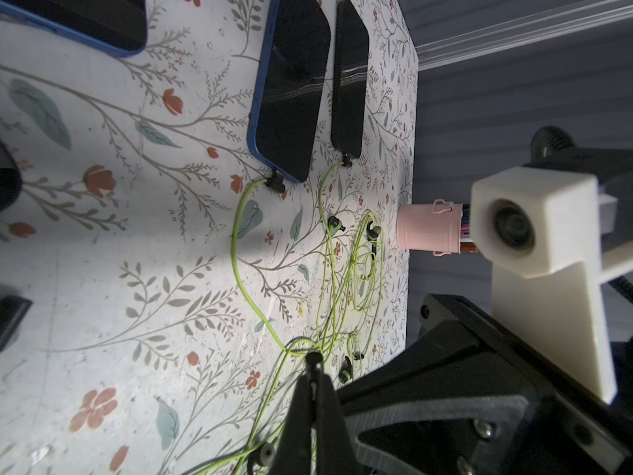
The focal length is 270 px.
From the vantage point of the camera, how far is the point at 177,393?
0.485 ft

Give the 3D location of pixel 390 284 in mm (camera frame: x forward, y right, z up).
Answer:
(536, 148, -88)

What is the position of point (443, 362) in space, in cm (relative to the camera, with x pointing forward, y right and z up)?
(11.8, 5.5, -5.1)

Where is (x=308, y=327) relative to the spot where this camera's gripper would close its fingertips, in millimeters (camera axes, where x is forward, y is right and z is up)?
(173, -6, -34)

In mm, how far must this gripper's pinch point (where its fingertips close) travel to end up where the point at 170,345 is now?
91

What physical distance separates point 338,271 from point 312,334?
3.12 inches

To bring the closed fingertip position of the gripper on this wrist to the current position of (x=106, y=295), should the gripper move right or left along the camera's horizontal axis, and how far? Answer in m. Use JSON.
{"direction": "left", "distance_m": 0.091}

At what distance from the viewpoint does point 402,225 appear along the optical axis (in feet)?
1.785

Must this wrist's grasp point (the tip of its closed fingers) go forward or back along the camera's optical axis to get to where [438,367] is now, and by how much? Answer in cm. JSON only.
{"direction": "forward", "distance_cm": 2.0}

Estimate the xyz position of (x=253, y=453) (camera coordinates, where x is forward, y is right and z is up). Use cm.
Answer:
(20.1, -4.8, -15.3)

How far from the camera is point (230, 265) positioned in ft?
0.581

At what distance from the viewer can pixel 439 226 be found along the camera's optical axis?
1.657 ft

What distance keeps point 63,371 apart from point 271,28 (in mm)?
219

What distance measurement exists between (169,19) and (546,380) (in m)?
0.225

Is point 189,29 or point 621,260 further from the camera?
point 189,29

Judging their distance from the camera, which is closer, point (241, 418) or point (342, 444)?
point (342, 444)

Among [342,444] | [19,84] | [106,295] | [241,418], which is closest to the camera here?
[342,444]

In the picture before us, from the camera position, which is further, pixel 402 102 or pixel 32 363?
pixel 402 102

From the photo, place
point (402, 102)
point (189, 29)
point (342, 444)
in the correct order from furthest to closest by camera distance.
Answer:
point (402, 102), point (189, 29), point (342, 444)

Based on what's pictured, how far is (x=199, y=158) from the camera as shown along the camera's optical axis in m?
0.152

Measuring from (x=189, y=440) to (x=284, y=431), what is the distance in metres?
0.128

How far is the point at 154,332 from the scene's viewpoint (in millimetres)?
135

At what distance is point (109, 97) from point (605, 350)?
21.5cm

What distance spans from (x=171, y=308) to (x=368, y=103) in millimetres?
350

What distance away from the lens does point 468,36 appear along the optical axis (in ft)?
2.016

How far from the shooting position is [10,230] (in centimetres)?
9.0

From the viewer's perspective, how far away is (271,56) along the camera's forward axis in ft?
0.618
